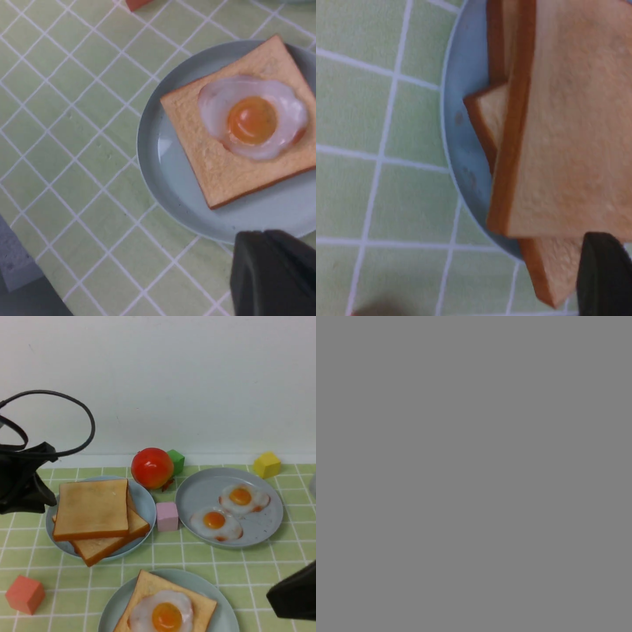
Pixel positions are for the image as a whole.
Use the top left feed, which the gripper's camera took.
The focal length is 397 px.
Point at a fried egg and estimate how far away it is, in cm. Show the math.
Pixel: (252, 119)
Edges: (245, 156), (258, 79)
Apparent span = √((258 − 245)² + (156 − 79)²) = 78 px
Physical span ≈ 6.5 cm
Distance from the camera = focal length × physical span / apparent span = 397 × 6.5 / 78 = 33.1 cm
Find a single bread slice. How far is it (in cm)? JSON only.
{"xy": [208, 163], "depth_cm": 34.7}
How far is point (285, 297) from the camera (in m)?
0.076
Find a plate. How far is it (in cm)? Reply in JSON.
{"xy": [186, 193], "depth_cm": 36.5}
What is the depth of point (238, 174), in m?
0.336
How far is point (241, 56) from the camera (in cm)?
37.5
